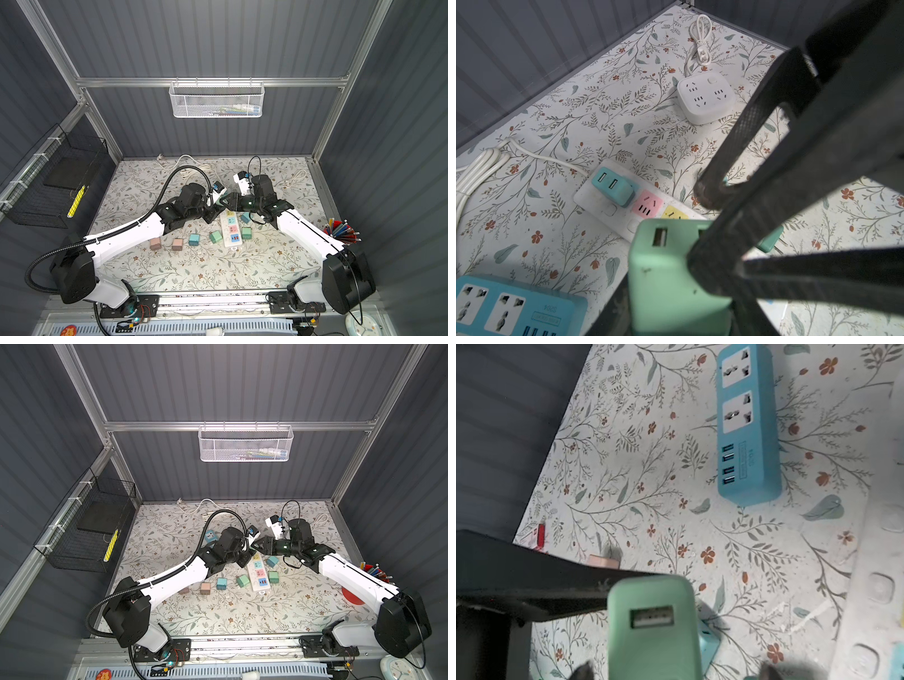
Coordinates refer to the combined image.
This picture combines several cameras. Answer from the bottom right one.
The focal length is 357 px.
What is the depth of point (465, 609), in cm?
12.6
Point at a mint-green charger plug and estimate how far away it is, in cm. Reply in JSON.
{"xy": [655, 667], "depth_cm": 9.5}
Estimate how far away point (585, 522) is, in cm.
53.4
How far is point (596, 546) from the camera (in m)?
0.497
